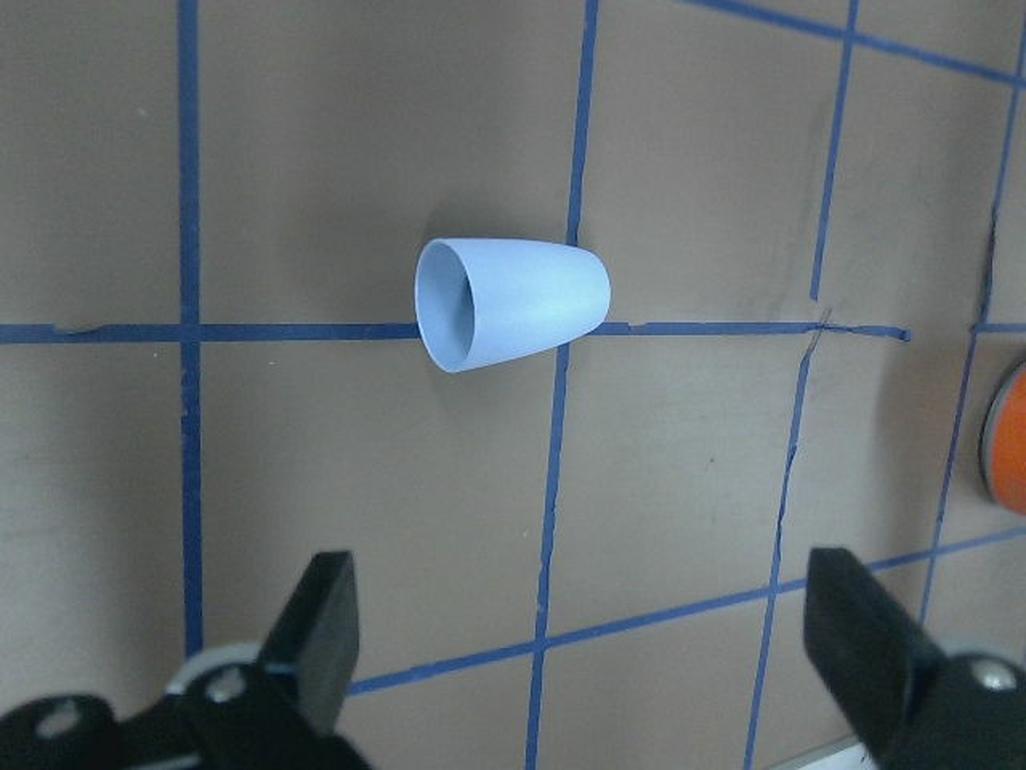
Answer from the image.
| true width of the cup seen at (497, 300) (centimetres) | 7.1 |
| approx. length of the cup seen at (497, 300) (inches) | 4.7 |
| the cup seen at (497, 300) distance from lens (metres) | 0.417 |
